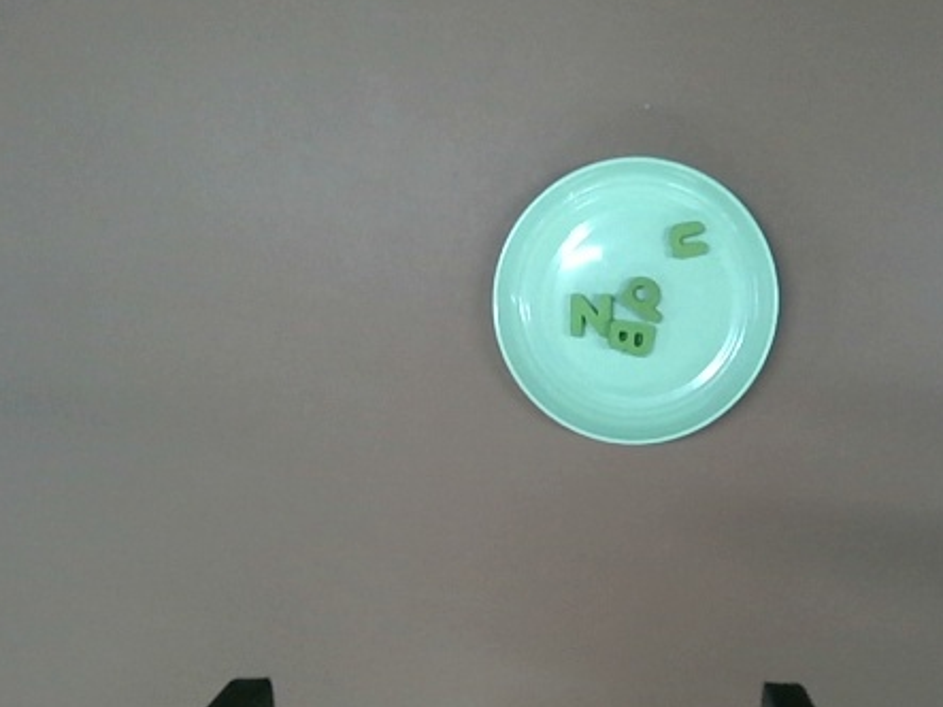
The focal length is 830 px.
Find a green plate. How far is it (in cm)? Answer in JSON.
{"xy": [522, 305], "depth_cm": 60.0}
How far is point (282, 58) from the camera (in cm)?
60.1
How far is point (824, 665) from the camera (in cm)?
63.3
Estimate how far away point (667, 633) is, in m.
0.642
